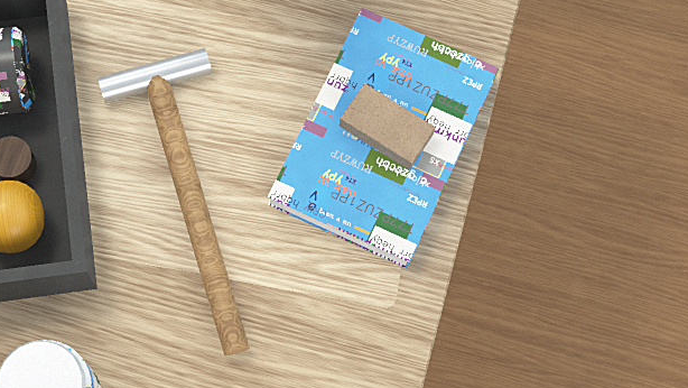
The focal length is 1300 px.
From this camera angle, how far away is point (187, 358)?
1229 mm

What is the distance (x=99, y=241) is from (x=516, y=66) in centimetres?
96.8

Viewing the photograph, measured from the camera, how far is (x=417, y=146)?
1245 mm

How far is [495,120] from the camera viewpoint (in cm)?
201.6

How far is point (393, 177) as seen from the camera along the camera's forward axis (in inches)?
49.63

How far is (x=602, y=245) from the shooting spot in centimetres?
197.0

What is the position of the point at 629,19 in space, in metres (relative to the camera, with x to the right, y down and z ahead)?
(0.449, -0.275, 2.076)

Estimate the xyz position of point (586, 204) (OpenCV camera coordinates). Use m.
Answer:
(0.367, 0.016, 1.986)

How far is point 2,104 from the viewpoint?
122.9 centimetres

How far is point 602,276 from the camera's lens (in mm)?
1956

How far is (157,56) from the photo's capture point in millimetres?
1312

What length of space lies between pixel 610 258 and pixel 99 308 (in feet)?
3.16

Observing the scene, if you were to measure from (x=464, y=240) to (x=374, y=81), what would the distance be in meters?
0.71

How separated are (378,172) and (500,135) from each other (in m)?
0.78

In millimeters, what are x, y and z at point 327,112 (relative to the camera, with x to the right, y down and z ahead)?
(-16, -79, 1276)

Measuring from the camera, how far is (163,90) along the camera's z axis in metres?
1.27
